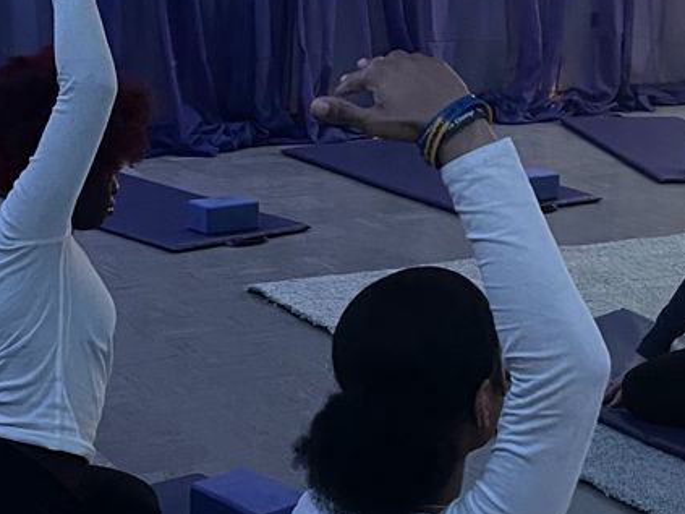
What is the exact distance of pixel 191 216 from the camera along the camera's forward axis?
500cm

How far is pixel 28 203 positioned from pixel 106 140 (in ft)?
0.80

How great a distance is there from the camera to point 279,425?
11.1ft

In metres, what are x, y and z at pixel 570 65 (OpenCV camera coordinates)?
(1.14, -0.96, 7.69)

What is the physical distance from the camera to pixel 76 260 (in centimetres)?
218

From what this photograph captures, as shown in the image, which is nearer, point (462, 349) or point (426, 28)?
point (462, 349)

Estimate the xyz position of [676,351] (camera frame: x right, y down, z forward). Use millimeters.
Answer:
(762, 217, 3496)

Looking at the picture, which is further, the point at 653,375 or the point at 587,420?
the point at 653,375

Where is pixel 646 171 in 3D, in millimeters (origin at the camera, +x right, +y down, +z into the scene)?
(1224, -345, 6171)

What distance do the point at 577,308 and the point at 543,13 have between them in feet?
20.9

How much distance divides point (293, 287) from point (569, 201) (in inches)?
63.0

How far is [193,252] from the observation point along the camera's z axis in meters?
4.80

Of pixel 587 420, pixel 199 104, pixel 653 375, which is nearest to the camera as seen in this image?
pixel 587 420

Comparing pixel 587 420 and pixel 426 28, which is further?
pixel 426 28

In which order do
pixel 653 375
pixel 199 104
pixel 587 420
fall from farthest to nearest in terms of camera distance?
pixel 199 104, pixel 653 375, pixel 587 420

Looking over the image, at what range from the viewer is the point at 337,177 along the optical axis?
19.7ft

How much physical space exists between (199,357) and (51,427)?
64.9 inches

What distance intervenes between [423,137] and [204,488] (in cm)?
157

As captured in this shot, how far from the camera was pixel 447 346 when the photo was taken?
1.26 m

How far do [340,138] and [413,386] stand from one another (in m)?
5.64

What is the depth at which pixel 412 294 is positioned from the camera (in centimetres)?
128

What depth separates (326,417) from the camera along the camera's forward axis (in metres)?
1.31

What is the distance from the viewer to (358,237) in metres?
5.06
